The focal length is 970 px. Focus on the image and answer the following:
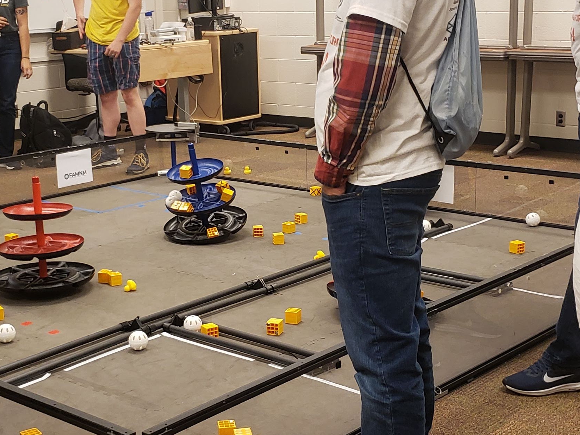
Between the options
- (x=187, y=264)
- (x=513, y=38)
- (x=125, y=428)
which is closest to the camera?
(x=125, y=428)

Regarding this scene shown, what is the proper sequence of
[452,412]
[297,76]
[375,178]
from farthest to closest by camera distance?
[297,76]
[452,412]
[375,178]

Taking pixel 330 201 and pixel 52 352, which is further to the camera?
pixel 52 352

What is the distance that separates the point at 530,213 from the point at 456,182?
1.19ft

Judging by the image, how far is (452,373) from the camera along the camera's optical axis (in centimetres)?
289

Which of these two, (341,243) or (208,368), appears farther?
(208,368)

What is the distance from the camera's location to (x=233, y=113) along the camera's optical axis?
7818 millimetres

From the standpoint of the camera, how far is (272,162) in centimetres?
508

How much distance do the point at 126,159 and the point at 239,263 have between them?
1425mm

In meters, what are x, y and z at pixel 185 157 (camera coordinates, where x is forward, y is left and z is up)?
(5.12, 0.55, 0.32)

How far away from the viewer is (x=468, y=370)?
2.92 m

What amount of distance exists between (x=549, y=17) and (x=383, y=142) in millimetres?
5065

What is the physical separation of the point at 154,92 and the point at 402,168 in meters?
6.03

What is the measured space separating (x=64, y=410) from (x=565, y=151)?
5.10 metres

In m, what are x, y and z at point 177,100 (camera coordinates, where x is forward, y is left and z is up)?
(7.92, 0.93, 0.95)

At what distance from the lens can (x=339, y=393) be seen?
2691 mm

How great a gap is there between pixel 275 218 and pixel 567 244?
144 cm

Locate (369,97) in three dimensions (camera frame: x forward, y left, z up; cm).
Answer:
(166, -13, 20)

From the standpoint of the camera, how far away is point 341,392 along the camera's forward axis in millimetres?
2697

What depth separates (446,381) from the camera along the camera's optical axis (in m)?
2.84

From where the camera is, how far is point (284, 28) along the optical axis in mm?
7863

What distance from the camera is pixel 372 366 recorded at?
1806 millimetres

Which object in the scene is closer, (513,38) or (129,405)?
(129,405)
